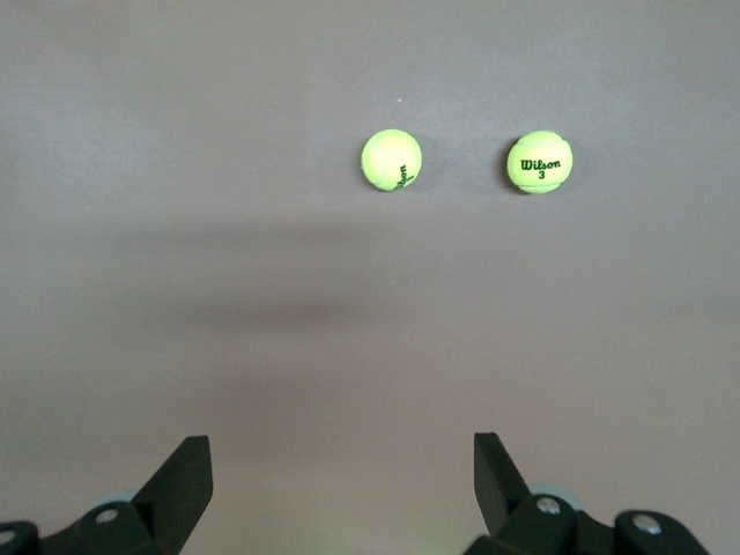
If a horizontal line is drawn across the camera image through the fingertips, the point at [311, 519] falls below it.
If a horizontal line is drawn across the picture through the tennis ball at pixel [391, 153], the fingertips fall below it.
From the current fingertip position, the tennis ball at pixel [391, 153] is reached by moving 0.034 meters to the right, 0.158 meters up and 0.340 meters forward.
